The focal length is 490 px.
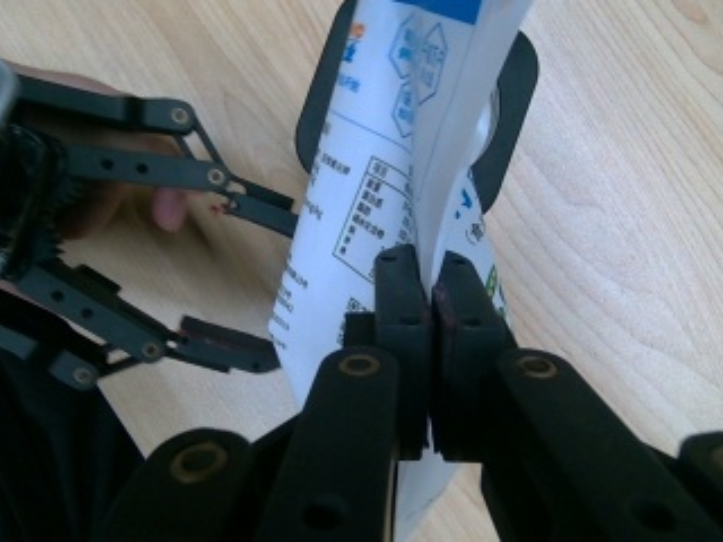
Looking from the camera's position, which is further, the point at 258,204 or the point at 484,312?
the point at 258,204

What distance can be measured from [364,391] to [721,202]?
0.842 feet

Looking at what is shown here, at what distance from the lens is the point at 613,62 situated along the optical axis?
242 millimetres

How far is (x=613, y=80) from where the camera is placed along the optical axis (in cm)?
24.2

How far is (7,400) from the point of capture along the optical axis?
27.8cm

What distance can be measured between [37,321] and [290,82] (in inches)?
6.29

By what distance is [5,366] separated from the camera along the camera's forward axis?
27.9cm

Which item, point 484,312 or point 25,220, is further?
point 25,220

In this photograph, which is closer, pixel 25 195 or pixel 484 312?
pixel 484 312

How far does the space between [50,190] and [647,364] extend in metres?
0.27

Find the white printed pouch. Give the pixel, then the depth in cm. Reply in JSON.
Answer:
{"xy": [387, 170], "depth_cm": 11.6}

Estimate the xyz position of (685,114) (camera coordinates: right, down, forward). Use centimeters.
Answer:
(16.4, -7.9, 24.0)

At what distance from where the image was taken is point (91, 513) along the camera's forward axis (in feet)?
0.95

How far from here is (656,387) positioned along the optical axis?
24.3 cm

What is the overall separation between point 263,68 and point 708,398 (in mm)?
282

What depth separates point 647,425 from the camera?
0.24m

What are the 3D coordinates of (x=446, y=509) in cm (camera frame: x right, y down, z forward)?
(4.3, 12.2, 24.8)

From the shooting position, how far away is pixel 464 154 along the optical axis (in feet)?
0.29
